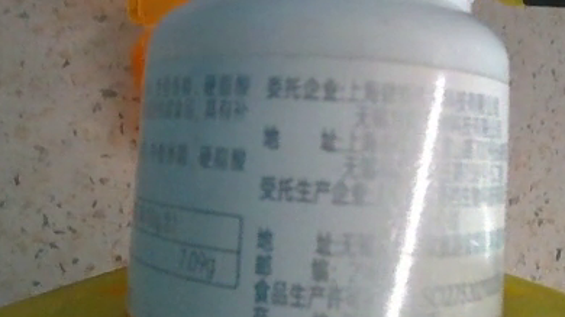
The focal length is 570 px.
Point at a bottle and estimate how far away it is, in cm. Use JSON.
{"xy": [316, 271], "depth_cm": 5.3}
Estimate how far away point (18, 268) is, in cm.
15.5
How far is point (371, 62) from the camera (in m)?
0.055
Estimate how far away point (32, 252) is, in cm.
15.8
